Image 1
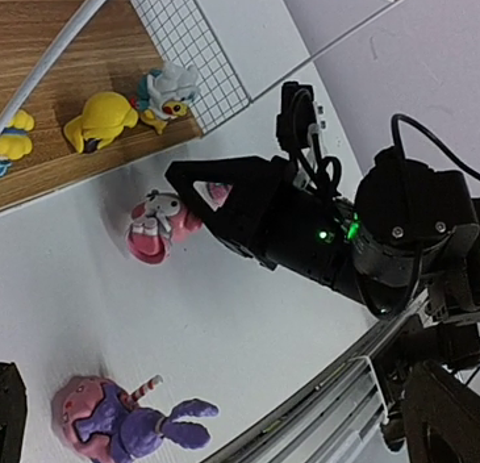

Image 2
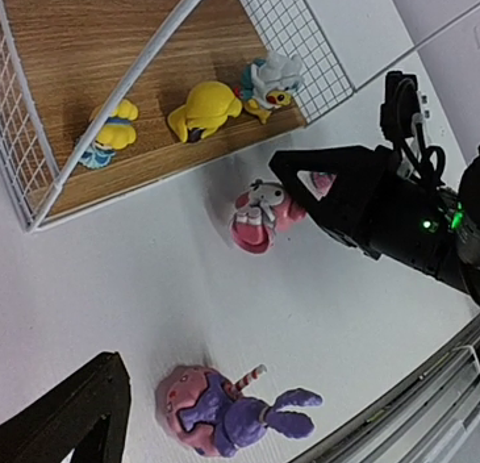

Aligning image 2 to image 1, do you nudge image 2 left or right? Left.
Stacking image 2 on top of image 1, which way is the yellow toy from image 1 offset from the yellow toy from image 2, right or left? Left.
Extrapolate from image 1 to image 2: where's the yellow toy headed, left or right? Right.
